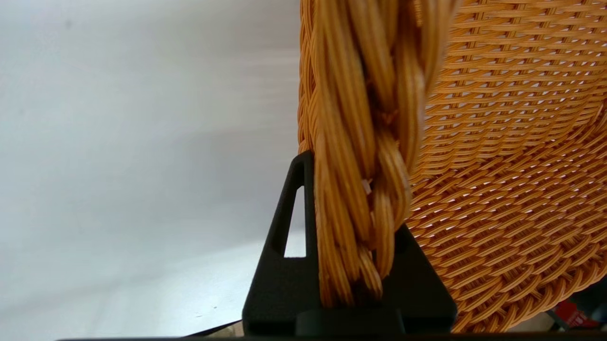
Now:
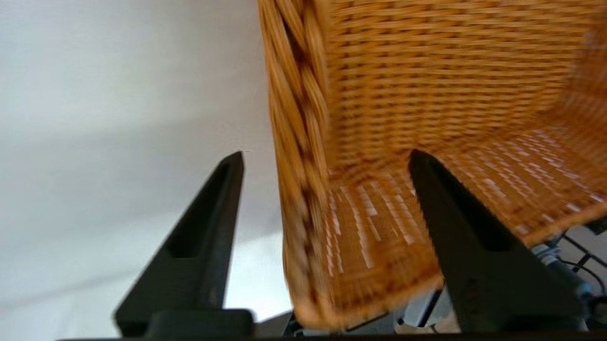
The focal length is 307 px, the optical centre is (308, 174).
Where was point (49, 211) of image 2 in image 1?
[127, 134]
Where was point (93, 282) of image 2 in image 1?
[153, 216]
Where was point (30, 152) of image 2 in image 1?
[121, 74]
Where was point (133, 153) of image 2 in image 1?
[201, 84]
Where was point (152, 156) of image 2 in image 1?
[217, 89]
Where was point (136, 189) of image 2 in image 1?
[201, 121]
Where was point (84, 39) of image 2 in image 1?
out of view
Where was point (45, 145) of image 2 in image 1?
[134, 68]
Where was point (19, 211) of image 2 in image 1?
[105, 131]
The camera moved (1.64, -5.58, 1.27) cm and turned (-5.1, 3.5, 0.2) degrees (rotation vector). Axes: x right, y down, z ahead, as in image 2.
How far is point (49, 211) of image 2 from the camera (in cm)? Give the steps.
In image 1: (127, 134)
Lens distortion: small
Without the rotation = (127, 134) rotated by (5.1, -3.5, -0.2) degrees = (97, 104)
Parallax in y = 104 - 211 = -107 px
Pixels from centre = 104 - 174 = -70 px
Depth = (focal length · move down - pixels from centre · move ahead) / parallax = (307 · (-5.58) - (-70) · 1.27) / (-107) = (-1713.06 - (-88.9)) / (-107) = -1624.16 / (-107) = 15.2 cm
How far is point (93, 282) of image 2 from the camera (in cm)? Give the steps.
In image 1: (153, 216)
Lens distortion: small
Without the rotation = (153, 216) rotated by (5.1, -3.5, -0.2) degrees = (130, 190)
Parallax in y = 190 - 282 = -92 px
Pixels from centre = 190 - 174 = 16 px
Depth = (focal length · move down - pixels from centre · move ahead) / parallax = (307 · (-5.58) - 16 · 1.27) / (-92) = (-1713.06 - 20.32) / (-92) = -1733.38 / (-92) = 18.8 cm
